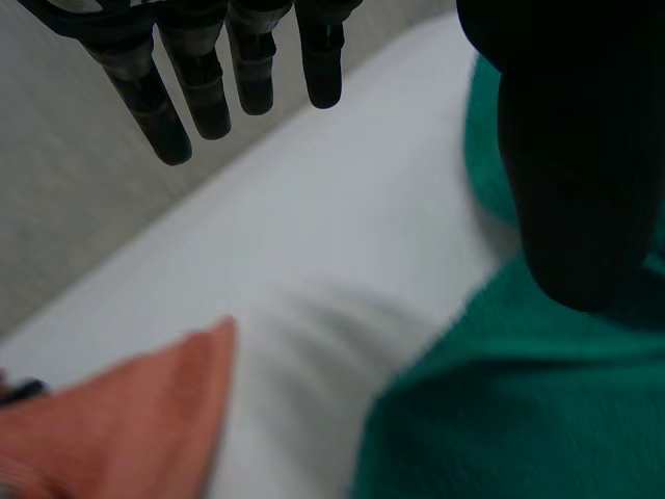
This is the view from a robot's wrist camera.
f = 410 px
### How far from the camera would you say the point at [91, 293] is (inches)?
21.4 inches

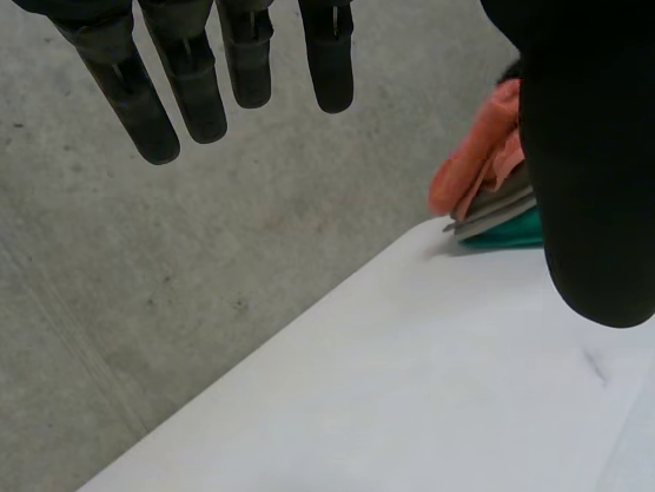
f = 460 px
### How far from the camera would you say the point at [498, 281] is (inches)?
21.5 inches

